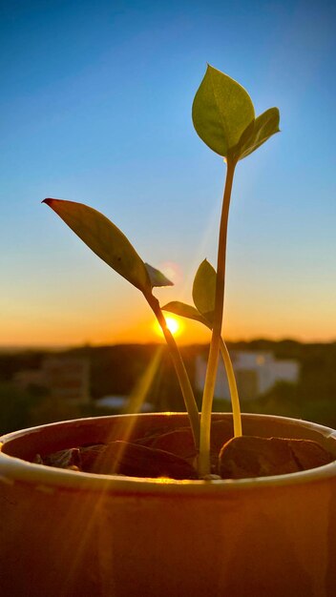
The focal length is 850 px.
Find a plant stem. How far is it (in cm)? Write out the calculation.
Pixel: (216, 328)
Edge pixels: (201, 474), (230, 162)
Span in the image = √((230 - 201)² + (474 - 162)²) = 313 px
Real span ≈ 10.6 cm
Distance from the camera = focal length × real span / span in the image = 850 × 10.6 / 313 = 28.8 cm
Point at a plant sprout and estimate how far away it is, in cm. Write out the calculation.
Pixel: (118, 254)
Edge pixels: (199, 474), (210, 68)
Span in the image = √((210 - 199)² + (474 - 68)²) = 406 px
Real span ≈ 13.5 cm
Distance from the camera = focal length × real span / span in the image = 850 × 13.5 / 406 = 28.3 cm
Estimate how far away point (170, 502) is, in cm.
22.0
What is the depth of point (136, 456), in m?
0.269
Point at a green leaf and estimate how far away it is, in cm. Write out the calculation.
Pixel: (103, 240)
Edge pixels: (44, 199), (150, 284)
Span in the image = √((150 - 44)² + (284 - 199)²) = 136 px
Real span ≈ 4.4 cm
Distance from the camera = focal length × real span / span in the image = 850 × 4.4 / 136 = 27.5 cm
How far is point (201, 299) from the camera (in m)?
0.330
